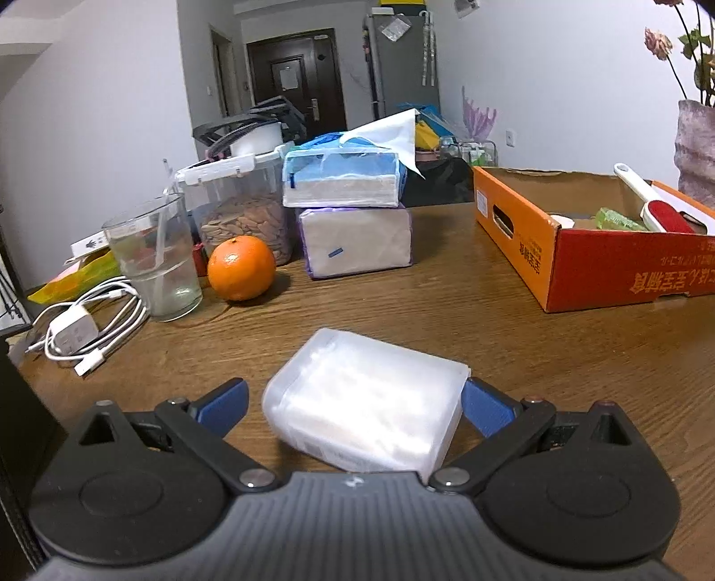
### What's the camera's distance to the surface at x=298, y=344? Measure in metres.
0.239 m

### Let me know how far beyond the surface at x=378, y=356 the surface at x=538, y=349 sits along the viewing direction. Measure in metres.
0.041 m

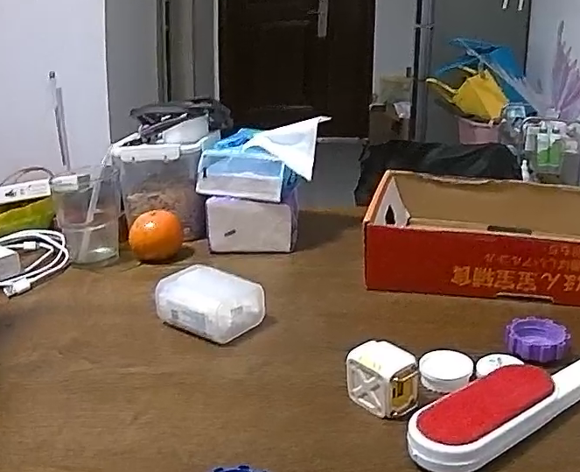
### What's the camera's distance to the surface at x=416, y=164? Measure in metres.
1.888 m

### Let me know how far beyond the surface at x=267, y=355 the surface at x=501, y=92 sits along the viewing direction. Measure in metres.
2.227 m

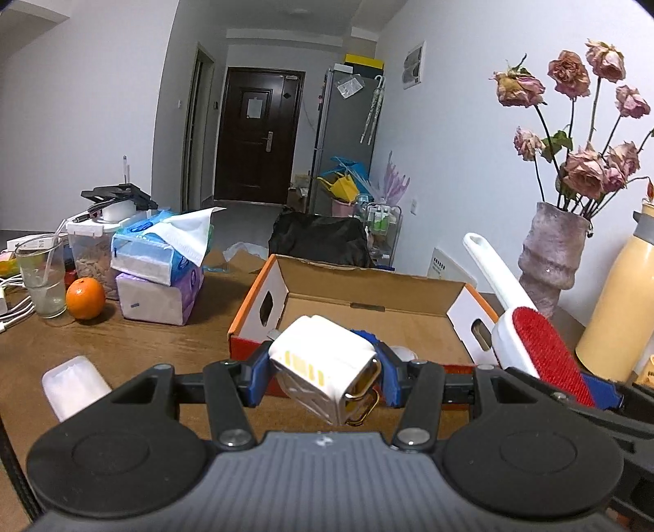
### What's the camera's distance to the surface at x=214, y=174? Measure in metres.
4.294 m

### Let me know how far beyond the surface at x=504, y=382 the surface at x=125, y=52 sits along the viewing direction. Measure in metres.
1.594 m

